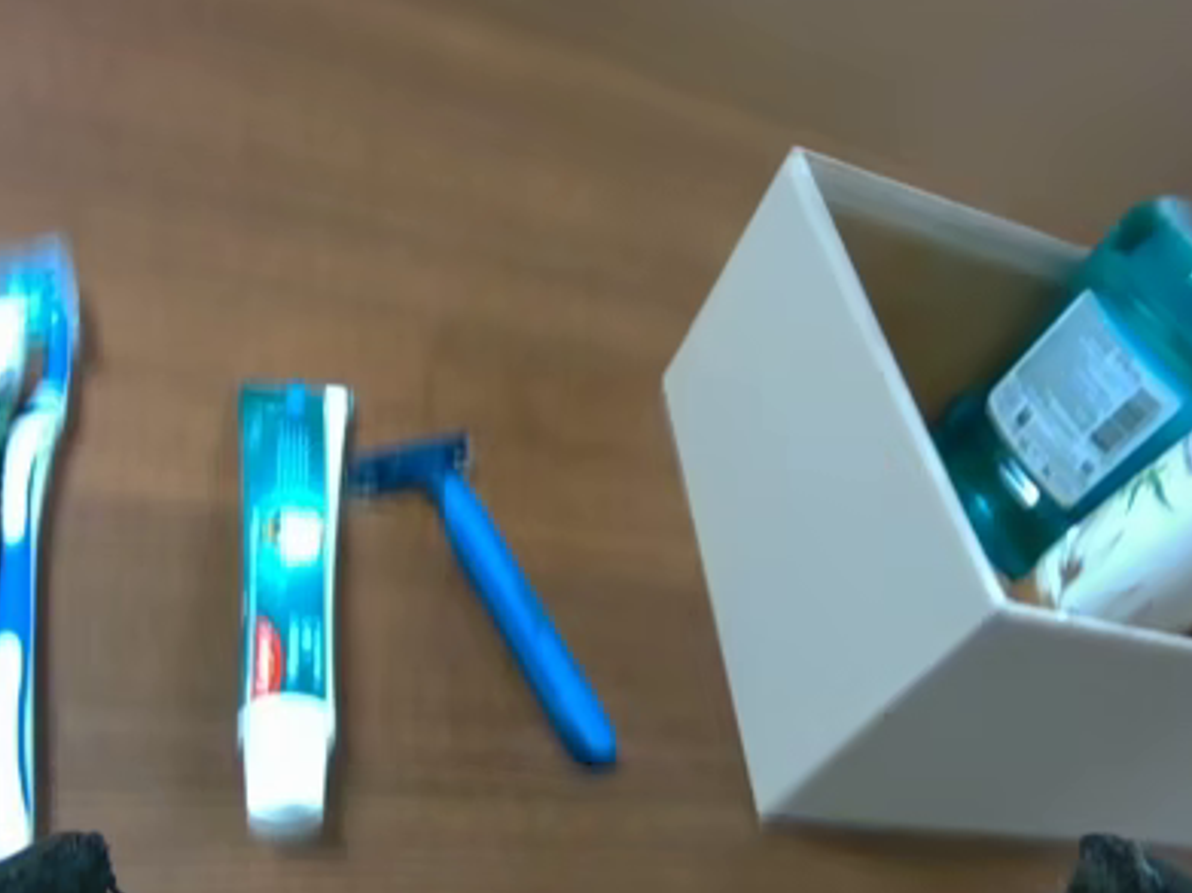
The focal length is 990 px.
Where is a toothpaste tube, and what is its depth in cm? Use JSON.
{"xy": [291, 412], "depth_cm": 29.0}
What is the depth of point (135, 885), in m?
0.204
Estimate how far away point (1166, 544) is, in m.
0.304
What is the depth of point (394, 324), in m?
0.351
